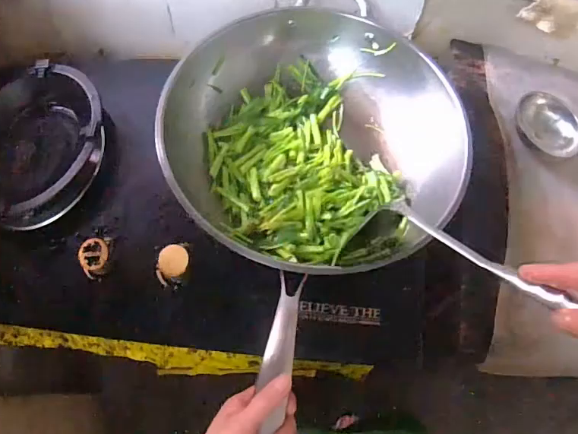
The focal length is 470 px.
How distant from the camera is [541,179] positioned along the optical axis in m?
0.589

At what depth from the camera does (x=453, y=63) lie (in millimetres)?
693

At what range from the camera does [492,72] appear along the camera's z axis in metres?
0.671

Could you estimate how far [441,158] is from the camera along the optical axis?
20.74 inches

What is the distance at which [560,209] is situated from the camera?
572 millimetres

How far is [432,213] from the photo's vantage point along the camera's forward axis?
509 mm

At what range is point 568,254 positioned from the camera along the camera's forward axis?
55.6 cm
